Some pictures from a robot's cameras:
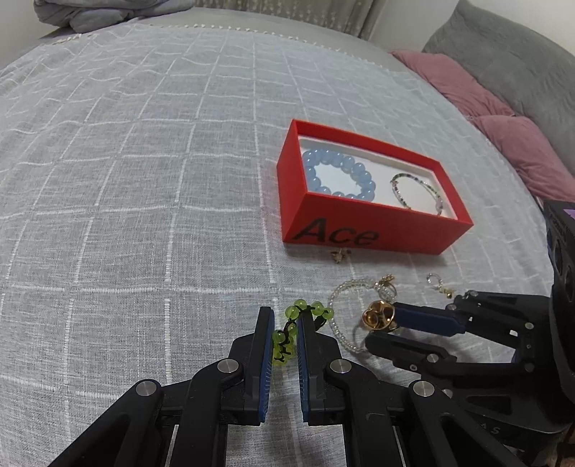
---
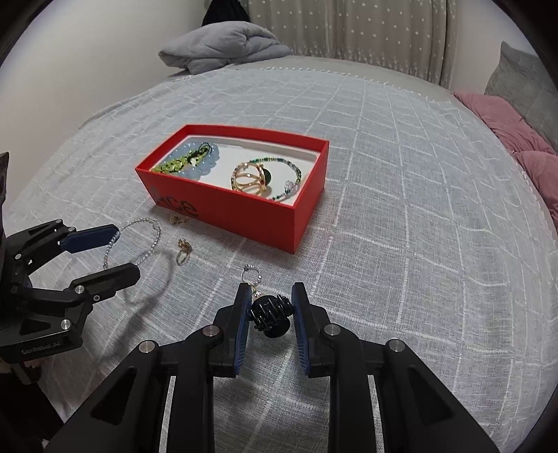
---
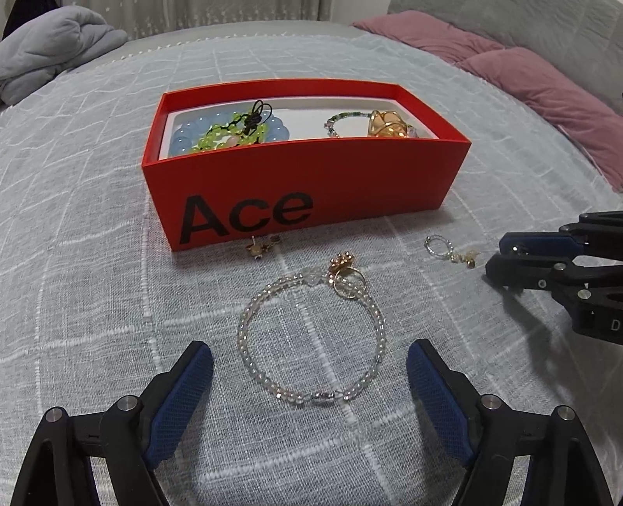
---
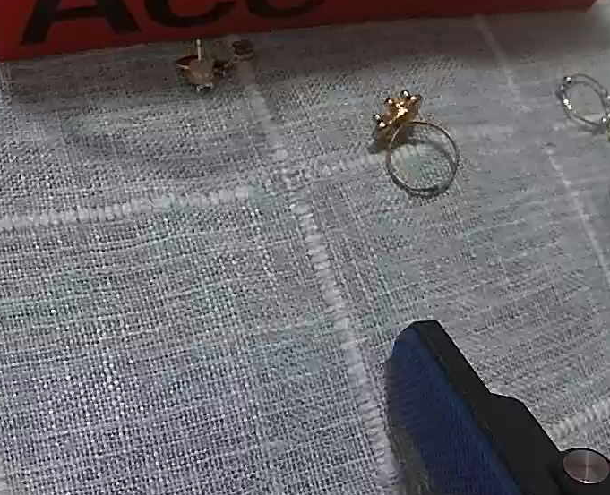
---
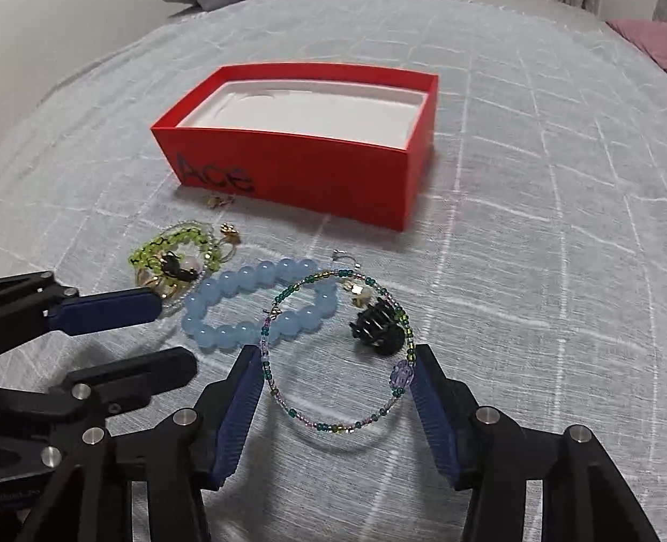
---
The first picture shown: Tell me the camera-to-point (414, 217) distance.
~20.2 centimetres
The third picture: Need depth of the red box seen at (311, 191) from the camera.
~14.6 centimetres
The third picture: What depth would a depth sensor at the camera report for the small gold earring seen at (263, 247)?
~15.4 centimetres
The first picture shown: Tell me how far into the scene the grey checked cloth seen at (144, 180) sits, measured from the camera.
~21.0 centimetres
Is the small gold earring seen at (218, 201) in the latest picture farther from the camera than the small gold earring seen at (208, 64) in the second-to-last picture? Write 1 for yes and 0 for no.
1
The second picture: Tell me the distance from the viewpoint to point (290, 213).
~15.1 centimetres
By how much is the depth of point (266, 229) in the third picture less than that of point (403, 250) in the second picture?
3.3 centimetres
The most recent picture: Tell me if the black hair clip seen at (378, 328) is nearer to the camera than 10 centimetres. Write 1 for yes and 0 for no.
0
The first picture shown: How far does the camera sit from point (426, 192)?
~25.3 centimetres
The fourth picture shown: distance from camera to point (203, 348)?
~12.5 centimetres
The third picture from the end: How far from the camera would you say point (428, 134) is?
~17.6 centimetres
